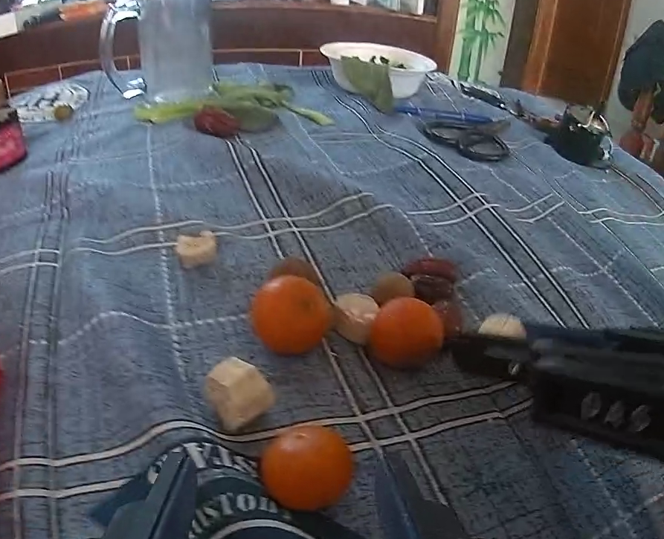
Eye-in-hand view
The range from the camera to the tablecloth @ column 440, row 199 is 13.4 in.
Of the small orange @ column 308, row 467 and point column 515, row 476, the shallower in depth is the small orange @ column 308, row 467.
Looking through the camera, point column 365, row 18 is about 35.9 in away.
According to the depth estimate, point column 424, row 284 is 9.5 in from the camera.
